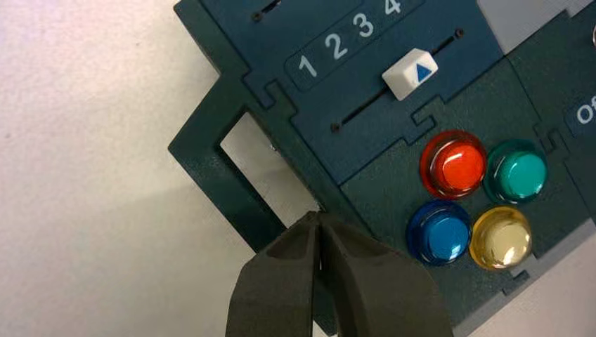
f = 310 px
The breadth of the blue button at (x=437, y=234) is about 27 mm.
